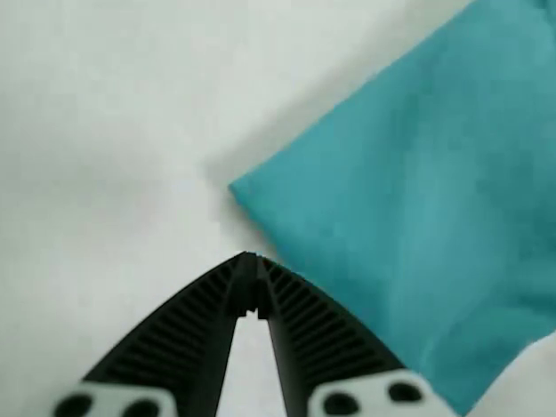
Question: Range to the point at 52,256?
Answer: 204 millimeters

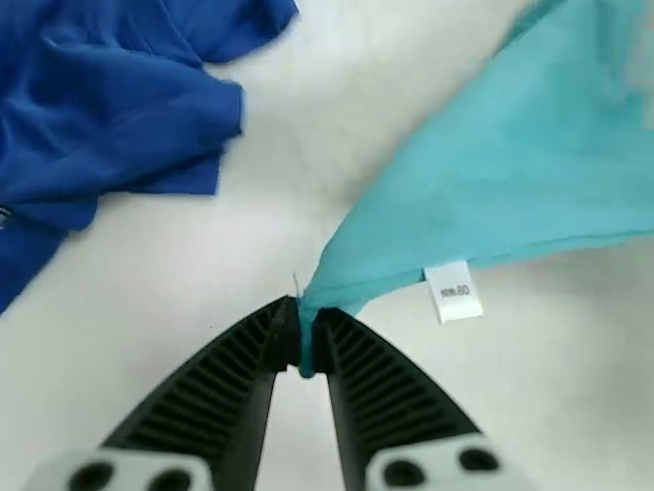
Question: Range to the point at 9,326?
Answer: 287 millimeters

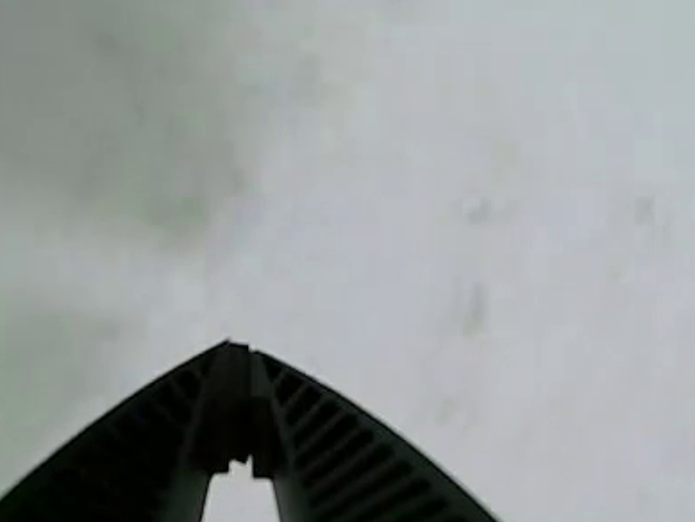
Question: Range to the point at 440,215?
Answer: 150 millimeters

